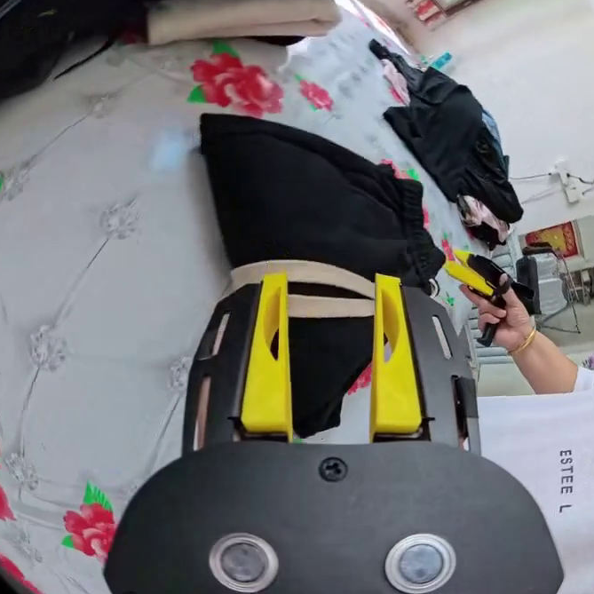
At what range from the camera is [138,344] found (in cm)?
20.0

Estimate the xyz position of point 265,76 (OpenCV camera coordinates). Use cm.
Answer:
(-7.2, -38.5, 33.9)

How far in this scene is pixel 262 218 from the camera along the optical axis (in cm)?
23.8

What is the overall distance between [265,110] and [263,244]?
0.26m

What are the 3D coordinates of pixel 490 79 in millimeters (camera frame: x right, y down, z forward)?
(1657, -1941, 1222)

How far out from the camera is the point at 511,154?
55.57 inches

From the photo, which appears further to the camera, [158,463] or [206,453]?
[158,463]

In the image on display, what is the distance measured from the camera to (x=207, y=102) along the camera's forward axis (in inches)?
10.65

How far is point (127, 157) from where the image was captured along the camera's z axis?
0.685 ft

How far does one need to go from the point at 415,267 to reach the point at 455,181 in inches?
25.38

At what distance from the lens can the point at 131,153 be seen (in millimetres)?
212

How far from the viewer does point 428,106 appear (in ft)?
2.23

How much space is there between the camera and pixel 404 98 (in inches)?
27.33

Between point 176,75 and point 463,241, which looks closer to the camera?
point 176,75

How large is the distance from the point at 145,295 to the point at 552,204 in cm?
263.2

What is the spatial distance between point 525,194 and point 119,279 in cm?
258.6

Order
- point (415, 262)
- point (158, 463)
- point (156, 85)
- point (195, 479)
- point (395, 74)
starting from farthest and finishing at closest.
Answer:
point (395, 74) → point (415, 262) → point (156, 85) → point (158, 463) → point (195, 479)

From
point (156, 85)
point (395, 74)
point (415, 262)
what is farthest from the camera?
point (395, 74)

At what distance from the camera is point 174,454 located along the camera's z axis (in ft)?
0.64

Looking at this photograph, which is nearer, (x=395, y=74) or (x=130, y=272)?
(x=130, y=272)

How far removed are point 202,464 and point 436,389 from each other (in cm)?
6.9

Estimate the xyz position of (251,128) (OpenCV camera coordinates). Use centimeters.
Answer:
(-5.7, -18.5, 24.0)

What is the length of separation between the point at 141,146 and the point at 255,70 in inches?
10.59
